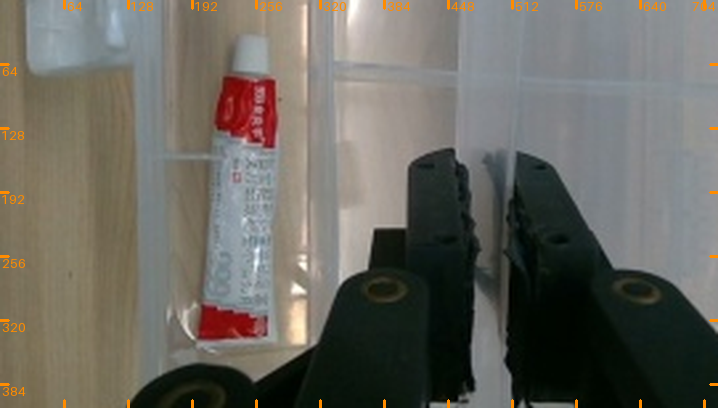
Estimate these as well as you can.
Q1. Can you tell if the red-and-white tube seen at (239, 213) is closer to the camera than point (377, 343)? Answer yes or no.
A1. no

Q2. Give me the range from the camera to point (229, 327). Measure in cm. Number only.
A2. 26.1

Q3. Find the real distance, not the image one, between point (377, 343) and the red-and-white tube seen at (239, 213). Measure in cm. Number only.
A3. 19.5

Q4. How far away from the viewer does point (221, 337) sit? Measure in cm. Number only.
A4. 26.3

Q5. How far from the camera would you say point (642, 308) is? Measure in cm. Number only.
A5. 6.5

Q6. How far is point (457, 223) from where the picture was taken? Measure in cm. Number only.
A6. 8.2

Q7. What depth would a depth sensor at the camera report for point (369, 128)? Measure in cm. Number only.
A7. 28.0

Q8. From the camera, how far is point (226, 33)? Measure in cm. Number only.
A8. 25.7

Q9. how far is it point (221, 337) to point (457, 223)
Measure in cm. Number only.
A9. 20.2

